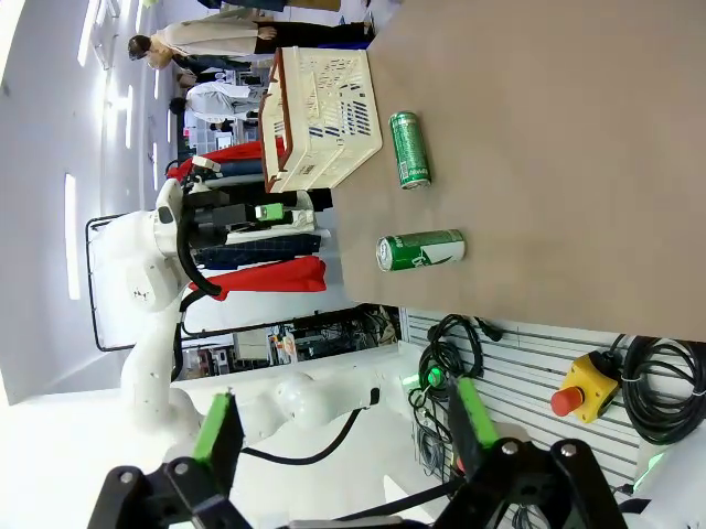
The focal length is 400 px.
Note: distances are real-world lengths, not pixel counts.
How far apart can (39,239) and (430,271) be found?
2.82 metres

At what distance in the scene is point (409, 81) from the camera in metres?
0.67

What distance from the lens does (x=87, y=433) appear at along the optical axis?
1609 mm

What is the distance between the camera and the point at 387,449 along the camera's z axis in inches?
86.30

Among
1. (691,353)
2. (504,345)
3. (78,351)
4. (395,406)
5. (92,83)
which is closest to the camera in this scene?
(691,353)

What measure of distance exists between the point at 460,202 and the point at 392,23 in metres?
0.41

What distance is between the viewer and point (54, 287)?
241.0cm

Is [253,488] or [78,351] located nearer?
[253,488]

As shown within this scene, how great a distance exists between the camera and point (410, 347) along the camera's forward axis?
1.10 metres

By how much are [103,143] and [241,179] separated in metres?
3.00

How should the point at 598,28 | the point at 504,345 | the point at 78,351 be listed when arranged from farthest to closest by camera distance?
1. the point at 78,351
2. the point at 504,345
3. the point at 598,28

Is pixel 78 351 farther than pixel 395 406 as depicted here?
Yes

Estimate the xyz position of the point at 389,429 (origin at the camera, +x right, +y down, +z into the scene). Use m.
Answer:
(0.219, 0.910, 2.200)

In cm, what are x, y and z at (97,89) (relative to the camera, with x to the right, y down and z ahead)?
(-285.4, -207.0, 342.2)

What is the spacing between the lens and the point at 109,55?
11.744 feet

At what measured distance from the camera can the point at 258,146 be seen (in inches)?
80.79

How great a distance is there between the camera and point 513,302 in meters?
0.51

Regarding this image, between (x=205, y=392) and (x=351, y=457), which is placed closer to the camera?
(x=205, y=392)

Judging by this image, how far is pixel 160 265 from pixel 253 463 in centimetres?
166.0

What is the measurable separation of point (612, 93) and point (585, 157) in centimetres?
7.9

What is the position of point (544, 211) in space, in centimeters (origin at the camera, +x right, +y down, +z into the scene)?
(23.0, -7.6, 43.3)

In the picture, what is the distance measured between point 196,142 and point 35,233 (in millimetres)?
5898

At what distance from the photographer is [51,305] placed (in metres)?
2.30
